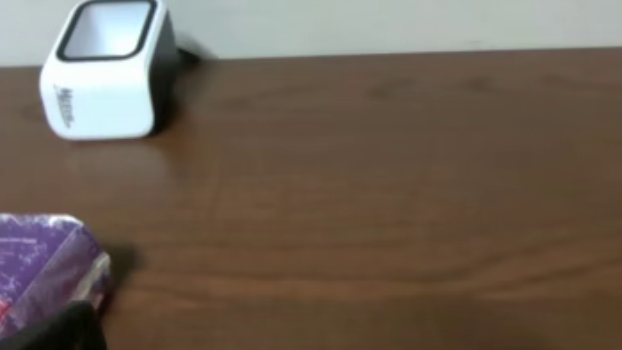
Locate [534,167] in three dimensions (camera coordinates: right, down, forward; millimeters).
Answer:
(165, -5, 409)

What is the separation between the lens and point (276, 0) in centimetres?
58.9

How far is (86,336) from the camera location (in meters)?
0.09

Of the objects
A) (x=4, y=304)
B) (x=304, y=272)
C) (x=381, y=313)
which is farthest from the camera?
(x=304, y=272)

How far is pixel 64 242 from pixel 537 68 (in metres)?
0.44

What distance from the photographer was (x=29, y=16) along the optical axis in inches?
24.81

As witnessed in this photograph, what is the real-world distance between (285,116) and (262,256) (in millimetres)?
181

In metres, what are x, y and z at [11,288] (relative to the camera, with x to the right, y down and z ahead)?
(-0.134, 0.051, 0.282)

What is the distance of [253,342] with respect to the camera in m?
0.31

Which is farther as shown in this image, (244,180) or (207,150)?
(207,150)

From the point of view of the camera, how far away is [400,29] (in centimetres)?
59.0

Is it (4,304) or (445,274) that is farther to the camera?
(445,274)

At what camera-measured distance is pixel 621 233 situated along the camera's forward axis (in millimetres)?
341

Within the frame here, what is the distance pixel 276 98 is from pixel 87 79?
0.520 ft

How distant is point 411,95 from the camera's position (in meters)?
0.52

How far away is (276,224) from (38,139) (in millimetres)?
256

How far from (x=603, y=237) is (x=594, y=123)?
145 mm

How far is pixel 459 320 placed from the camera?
0.30 meters

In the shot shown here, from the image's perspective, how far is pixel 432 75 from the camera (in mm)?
551

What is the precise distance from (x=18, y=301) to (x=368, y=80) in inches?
14.42

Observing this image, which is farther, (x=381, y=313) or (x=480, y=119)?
(x=480, y=119)

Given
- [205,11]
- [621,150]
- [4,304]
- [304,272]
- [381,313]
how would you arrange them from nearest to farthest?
[4,304]
[381,313]
[304,272]
[621,150]
[205,11]

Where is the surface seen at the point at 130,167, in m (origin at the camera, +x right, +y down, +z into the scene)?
(-0.138, -0.006, 0.470)
